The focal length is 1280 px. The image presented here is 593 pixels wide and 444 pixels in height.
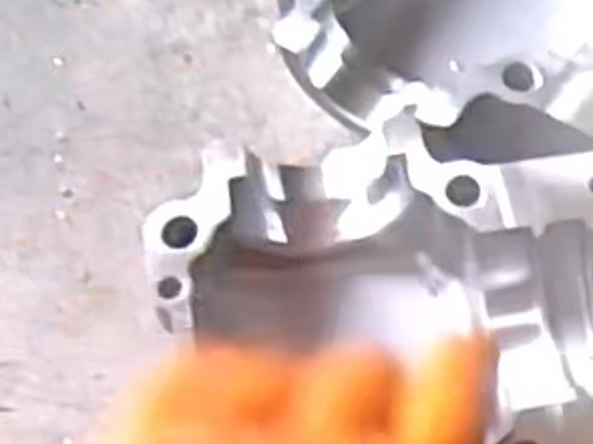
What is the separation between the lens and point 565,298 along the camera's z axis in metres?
0.36

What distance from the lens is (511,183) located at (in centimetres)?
35.9

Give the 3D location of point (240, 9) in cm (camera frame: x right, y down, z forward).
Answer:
(-1.9, -7.5, 45.1)

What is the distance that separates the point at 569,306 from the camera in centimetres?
36.2

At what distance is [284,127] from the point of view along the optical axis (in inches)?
16.74

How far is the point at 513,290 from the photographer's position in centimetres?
36.5

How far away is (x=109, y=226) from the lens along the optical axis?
41.4 cm

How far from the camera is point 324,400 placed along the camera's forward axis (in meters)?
0.28

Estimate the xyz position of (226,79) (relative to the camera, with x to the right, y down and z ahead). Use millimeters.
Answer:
(-23, -49, 437)

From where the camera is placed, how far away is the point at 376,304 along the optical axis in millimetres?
380

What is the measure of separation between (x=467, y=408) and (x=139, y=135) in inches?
7.19

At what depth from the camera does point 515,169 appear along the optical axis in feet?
1.19

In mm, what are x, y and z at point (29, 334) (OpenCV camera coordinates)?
(-80, 34, 397)
